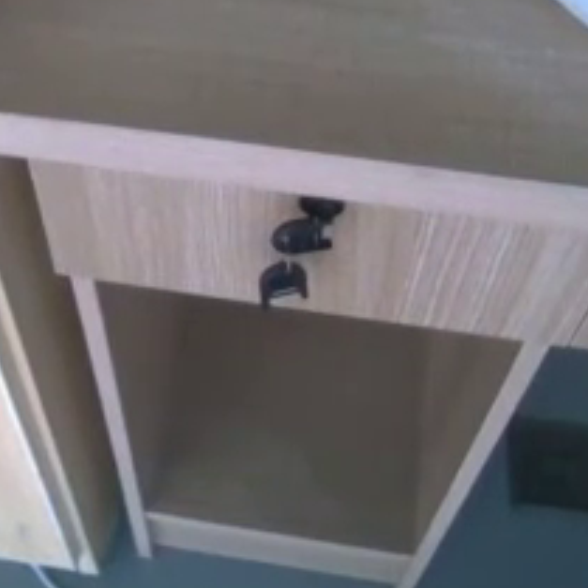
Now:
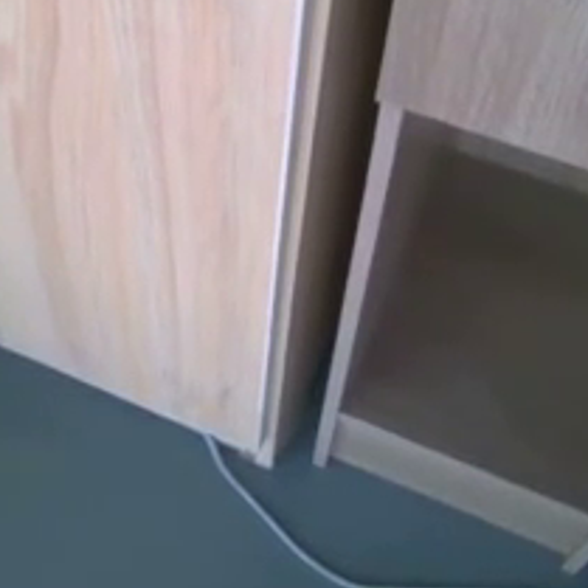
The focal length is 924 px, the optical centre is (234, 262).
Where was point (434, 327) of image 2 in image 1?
[224, 399]
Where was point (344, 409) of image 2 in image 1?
[150, 509]
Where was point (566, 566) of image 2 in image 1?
out of view
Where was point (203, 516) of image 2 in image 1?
out of view
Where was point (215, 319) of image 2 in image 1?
out of view
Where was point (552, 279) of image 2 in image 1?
[329, 323]
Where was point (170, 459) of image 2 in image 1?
out of view
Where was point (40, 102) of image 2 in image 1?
out of view
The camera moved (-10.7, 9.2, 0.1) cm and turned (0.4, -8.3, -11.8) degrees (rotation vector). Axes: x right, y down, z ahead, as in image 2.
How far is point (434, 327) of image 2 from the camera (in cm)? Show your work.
In image 1: (224, 399)
Lens distortion: small
With the camera's turn undone = (224, 399) rotated by (-0.4, 8.3, 11.8) degrees = (329, 415)
Disparity in x = 329 - 434 = -105 px
Pixels from centre = 329 - 234 = 95 px
Depth = (focal length · move right - pixels from centre · move ahead) / disparity = (924 · (-10.7) - 95 · 0.1) / (-105) = (-9886.8 - 9.5) / (-105) = -9896.3 / (-105) = 94.3 cm
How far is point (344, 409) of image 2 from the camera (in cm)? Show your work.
In image 1: (150, 509)
Lens distortion: small
With the camera's turn undone = (150, 509) rotated by (-0.4, 8.3, 11.8) degrees = (234, 506)
Disparity in x = 234 - 344 = -110 px
Pixels from centre = 234 - 234 = 0 px
Depth = (focal length · move right - pixels from centre · move ahead) / disparity = (924 · (-10.7) - 0 · 0.1) / (-110) = (-9886.8 - 0) / (-110) = -9886.8 / (-110) = 89.9 cm
